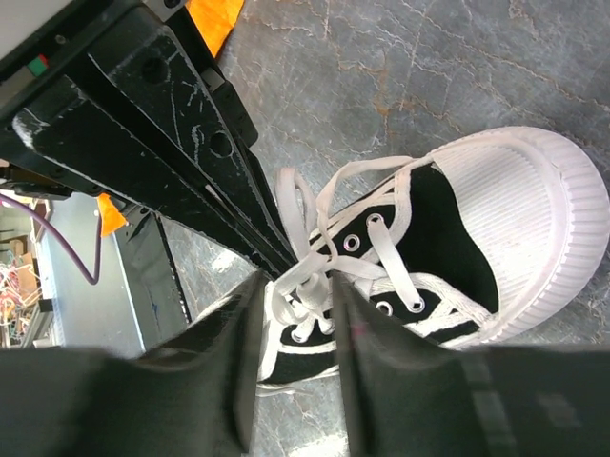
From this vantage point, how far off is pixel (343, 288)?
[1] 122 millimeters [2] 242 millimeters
1
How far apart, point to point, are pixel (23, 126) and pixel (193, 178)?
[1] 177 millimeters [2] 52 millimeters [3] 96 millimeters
2
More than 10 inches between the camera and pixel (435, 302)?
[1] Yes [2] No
2
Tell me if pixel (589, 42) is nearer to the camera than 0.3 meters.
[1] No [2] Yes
2
